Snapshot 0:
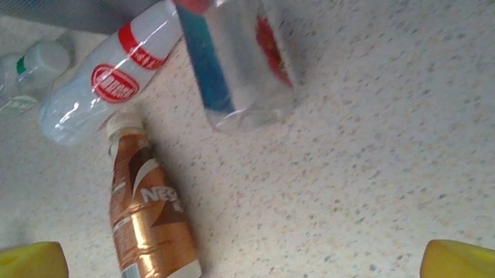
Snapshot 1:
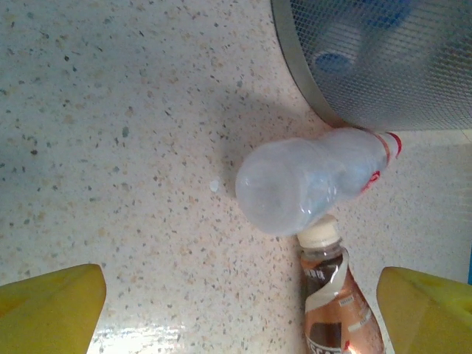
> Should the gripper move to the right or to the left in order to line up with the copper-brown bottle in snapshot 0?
Left.
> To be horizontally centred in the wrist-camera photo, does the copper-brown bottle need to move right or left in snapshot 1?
Left.
